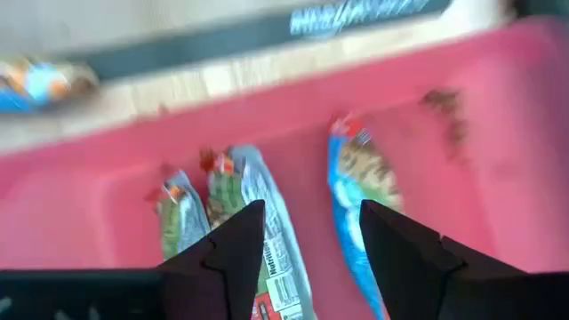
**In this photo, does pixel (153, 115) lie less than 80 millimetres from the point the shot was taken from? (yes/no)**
No

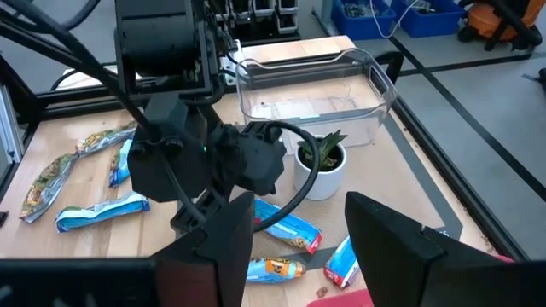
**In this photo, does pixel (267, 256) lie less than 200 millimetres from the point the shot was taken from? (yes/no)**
No

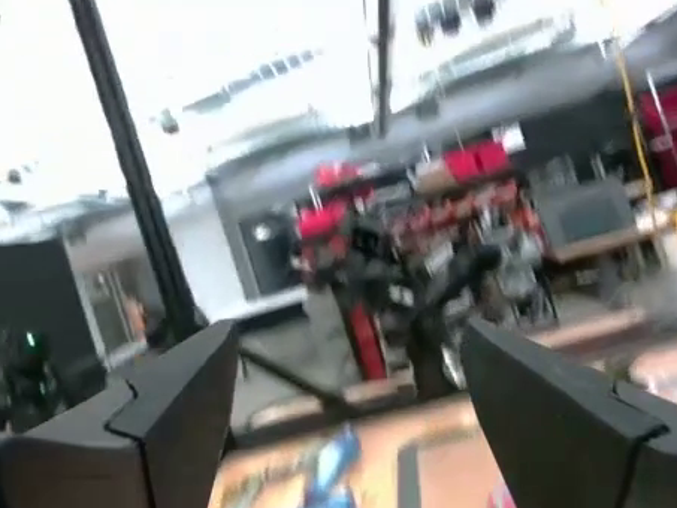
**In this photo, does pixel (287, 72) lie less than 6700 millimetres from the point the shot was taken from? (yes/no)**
Yes

